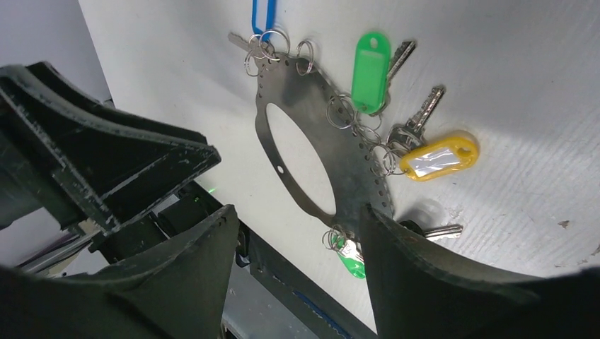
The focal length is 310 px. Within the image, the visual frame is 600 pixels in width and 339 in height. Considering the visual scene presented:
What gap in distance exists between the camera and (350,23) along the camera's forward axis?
7.15 inches

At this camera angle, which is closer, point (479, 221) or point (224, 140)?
point (479, 221)

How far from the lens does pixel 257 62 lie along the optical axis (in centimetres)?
25.1

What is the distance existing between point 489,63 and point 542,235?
0.10 metres

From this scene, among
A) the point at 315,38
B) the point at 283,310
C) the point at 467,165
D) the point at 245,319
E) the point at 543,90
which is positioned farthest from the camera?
the point at 245,319

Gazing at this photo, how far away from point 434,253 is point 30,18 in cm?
61.8

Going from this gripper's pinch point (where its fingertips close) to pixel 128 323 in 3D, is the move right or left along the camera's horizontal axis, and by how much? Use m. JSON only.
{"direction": "left", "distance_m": 0.031}

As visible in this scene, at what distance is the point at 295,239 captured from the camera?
1.161ft

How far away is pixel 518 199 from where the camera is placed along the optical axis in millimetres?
166

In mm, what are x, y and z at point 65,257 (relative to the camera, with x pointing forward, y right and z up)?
(659, -513, -186)

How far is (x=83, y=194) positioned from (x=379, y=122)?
187 mm

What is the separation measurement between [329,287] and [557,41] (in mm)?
308

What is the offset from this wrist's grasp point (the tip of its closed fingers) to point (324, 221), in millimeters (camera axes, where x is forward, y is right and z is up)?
(148, 24, -30)

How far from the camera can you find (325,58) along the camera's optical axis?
207 mm

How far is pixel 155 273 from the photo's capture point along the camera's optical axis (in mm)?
67

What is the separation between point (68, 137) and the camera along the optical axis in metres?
0.17

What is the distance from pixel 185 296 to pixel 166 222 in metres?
0.38

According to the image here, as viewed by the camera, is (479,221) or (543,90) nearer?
(543,90)

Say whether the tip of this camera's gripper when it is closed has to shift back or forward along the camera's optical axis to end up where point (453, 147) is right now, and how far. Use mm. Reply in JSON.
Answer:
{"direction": "forward", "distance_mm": 25}

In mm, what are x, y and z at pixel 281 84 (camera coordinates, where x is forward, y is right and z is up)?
(244, -15, 70)

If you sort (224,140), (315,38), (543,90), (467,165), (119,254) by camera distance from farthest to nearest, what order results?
1. (119,254)
2. (224,140)
3. (315,38)
4. (467,165)
5. (543,90)

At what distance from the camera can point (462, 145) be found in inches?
6.70

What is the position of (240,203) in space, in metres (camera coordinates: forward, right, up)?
(0.403, -0.080, -0.041)

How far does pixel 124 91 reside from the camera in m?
0.48

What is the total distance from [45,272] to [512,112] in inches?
33.44

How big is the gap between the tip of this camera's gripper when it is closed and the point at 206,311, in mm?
64

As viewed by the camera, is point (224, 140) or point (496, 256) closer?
point (496, 256)
